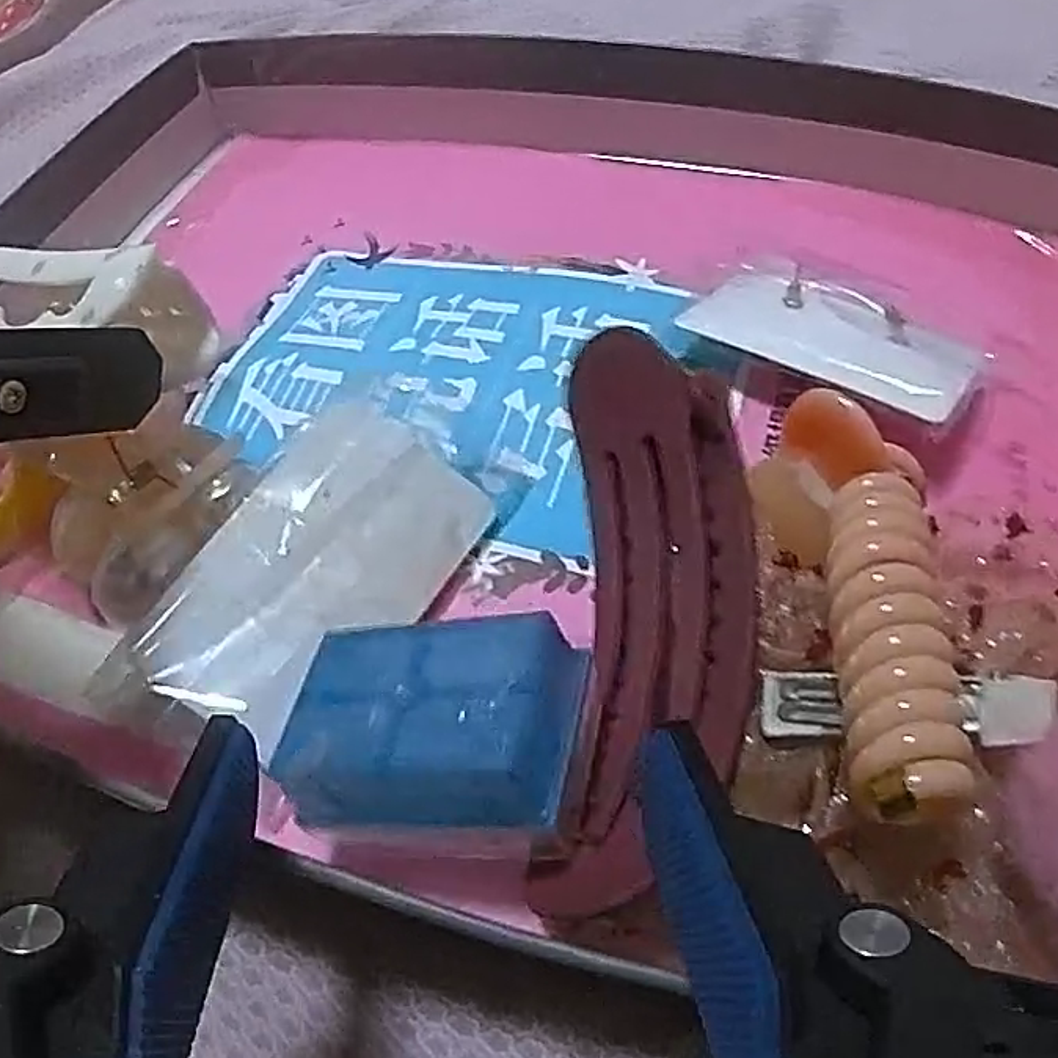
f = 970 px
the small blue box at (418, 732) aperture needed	42 millimetres.
